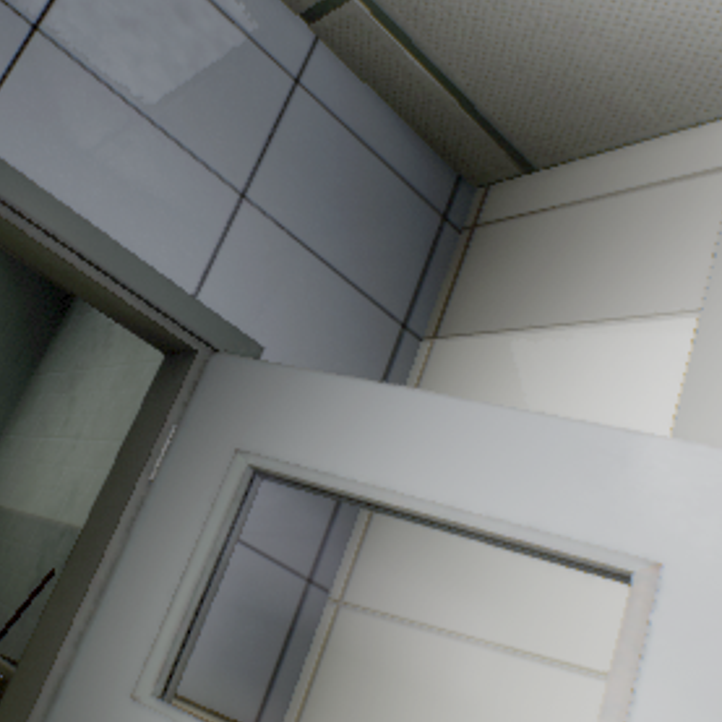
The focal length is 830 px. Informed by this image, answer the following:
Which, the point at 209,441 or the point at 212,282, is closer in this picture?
the point at 209,441

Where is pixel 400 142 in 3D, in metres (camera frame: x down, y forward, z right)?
(-0.82, 3.18, 0.12)

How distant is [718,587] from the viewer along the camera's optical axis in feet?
5.85

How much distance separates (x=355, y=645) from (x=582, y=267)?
1388 millimetres

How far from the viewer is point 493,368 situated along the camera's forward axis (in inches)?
114

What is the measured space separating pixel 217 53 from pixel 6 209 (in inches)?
36.4

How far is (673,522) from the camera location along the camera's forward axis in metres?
1.86

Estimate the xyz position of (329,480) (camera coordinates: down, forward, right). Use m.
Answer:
(0.29, 2.10, -0.09)

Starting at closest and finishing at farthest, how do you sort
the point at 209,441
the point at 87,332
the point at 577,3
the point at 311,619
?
1. the point at 209,441
2. the point at 577,3
3. the point at 311,619
4. the point at 87,332

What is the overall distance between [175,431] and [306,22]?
1.53 metres

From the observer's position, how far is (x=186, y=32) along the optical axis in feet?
8.35

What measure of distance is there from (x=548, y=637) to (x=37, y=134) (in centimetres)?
189

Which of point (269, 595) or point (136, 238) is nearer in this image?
point (136, 238)

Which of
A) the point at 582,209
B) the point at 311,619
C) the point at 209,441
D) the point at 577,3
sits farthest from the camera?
the point at 582,209

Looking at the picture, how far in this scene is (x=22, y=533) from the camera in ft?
15.0

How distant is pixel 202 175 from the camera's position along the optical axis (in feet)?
8.39

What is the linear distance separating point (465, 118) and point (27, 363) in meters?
4.02

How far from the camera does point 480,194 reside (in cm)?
343

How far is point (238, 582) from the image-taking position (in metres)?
2.57

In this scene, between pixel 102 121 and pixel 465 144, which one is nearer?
pixel 102 121

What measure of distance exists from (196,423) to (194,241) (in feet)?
1.93

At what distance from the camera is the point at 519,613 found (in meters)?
2.35

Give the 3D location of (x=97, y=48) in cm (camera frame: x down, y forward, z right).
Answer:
(-92, 232, -78)
